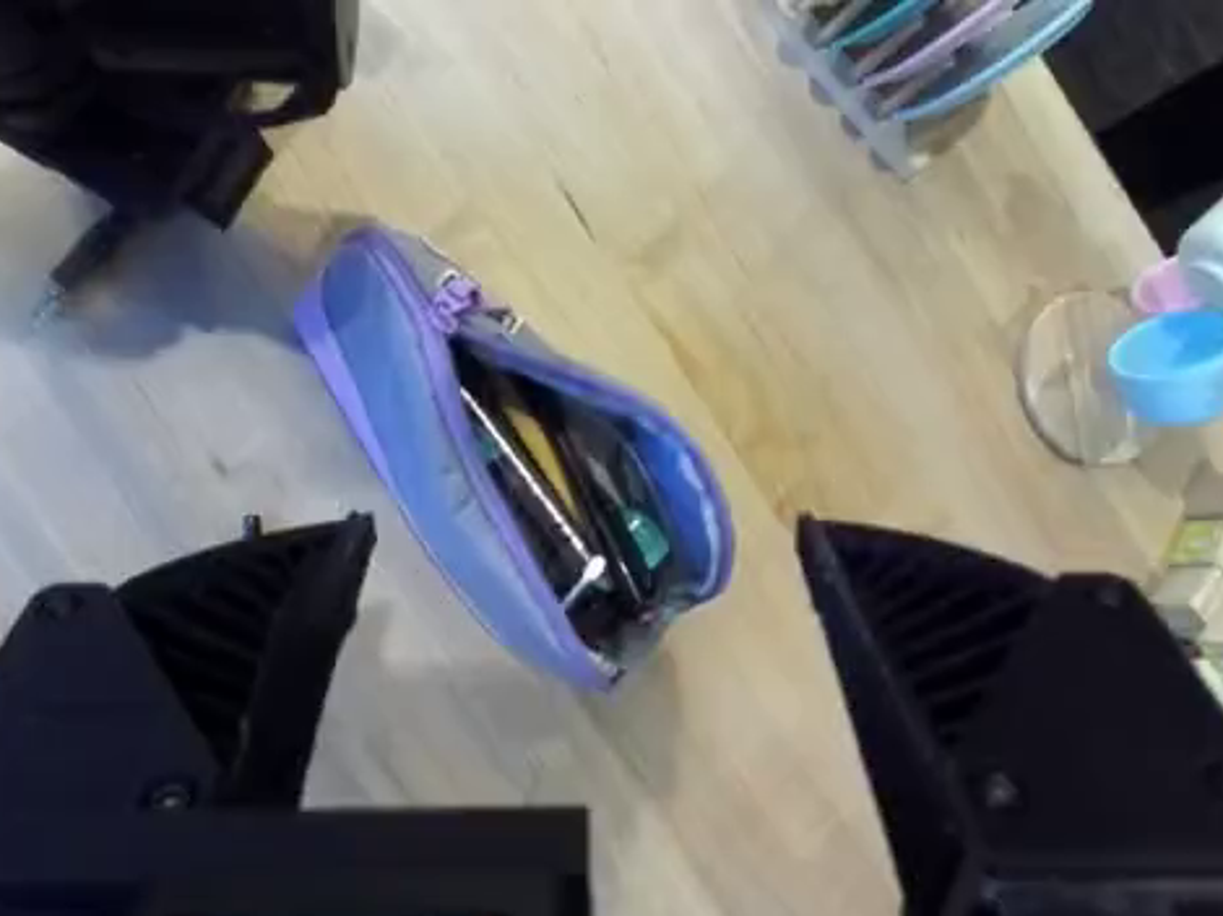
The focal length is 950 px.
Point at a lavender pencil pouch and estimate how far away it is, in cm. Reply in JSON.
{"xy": [399, 321], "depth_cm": 36.5}
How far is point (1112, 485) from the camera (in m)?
0.549
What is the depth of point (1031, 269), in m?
0.554
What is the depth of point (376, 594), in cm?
42.8
